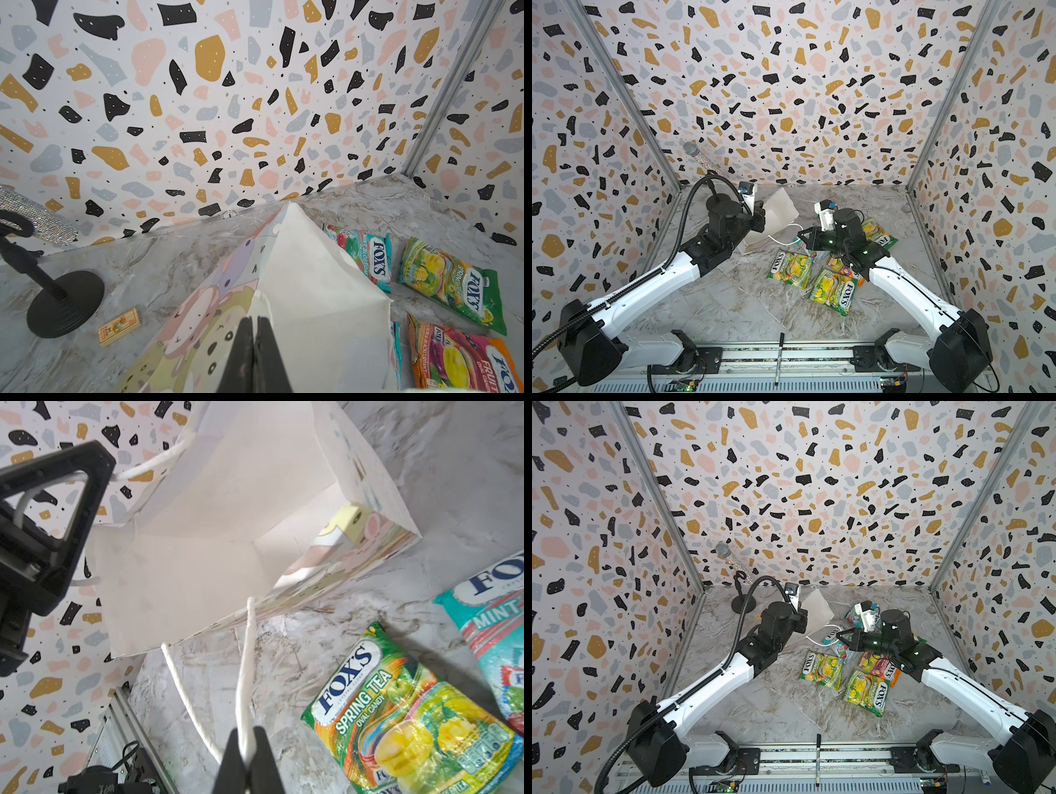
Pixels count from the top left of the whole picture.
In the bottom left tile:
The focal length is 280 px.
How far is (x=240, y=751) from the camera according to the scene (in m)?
0.08

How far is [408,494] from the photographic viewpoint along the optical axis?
1.162ft

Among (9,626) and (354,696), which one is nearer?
(9,626)

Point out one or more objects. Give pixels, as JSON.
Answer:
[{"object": "cord handle", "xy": [244, 663]}]

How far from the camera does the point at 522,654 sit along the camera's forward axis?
0.725ft

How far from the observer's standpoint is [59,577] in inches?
5.87

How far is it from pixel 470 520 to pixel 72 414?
2.330ft

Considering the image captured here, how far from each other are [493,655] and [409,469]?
0.23 metres

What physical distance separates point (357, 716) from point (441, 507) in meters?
0.23

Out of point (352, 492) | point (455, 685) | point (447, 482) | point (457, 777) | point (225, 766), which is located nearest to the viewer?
point (225, 766)

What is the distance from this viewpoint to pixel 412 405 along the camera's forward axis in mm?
391

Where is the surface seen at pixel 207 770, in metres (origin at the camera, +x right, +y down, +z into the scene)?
(-0.084, 0.241, 0.433)

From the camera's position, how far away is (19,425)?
498 mm

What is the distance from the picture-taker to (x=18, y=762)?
619mm

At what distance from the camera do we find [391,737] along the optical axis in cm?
26.5

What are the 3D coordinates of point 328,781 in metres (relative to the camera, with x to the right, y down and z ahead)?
(0.070, 0.181, 0.315)

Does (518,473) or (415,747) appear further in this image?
(518,473)

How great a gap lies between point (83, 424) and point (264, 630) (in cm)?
55.5
